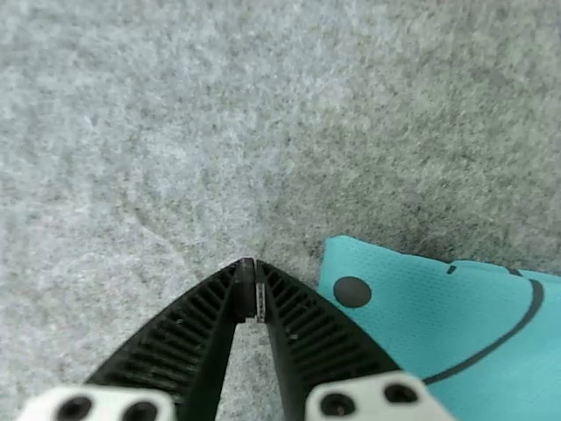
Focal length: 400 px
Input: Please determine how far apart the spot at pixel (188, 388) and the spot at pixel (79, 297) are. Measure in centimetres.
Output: 7.3 centimetres
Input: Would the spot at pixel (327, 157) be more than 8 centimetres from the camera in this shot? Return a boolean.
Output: true
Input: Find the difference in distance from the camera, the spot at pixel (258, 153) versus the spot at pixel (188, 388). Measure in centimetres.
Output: 4.7 centimetres
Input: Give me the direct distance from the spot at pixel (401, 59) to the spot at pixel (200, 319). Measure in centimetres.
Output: 9.3 centimetres
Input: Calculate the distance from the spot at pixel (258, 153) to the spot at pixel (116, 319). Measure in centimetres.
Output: 7.4 centimetres
